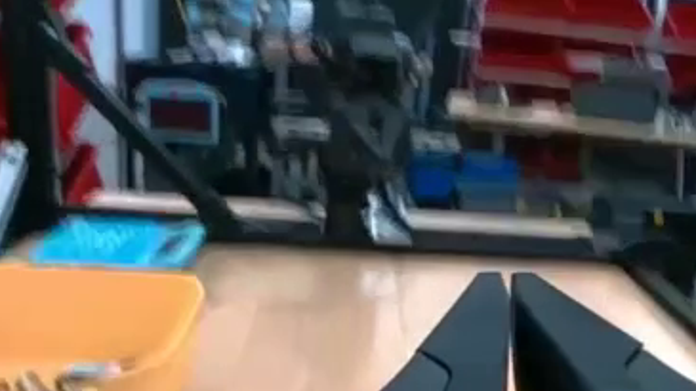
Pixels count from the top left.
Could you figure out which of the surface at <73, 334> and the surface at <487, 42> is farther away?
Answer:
surface at <487, 42>
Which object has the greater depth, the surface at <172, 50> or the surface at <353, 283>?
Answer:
surface at <172, 50>
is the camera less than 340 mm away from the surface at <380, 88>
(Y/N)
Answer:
N.
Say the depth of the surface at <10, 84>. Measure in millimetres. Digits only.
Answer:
685
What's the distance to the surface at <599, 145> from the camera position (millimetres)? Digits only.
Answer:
2814
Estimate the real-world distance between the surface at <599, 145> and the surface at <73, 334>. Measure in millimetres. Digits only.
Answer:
2744
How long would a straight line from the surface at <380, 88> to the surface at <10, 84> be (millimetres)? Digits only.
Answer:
386
